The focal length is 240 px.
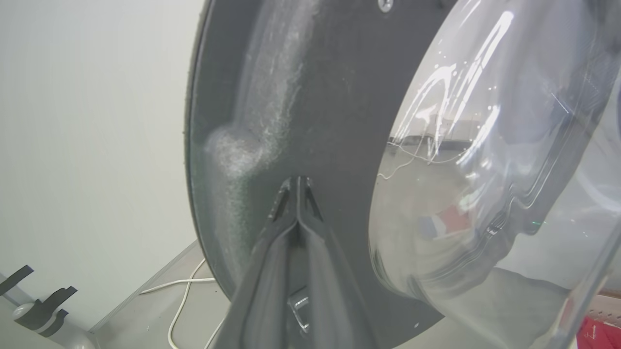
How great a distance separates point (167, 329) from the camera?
2.008ft

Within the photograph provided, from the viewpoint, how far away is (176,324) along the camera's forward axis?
0.63 m

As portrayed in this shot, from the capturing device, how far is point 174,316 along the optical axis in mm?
643

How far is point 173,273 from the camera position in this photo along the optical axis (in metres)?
0.77
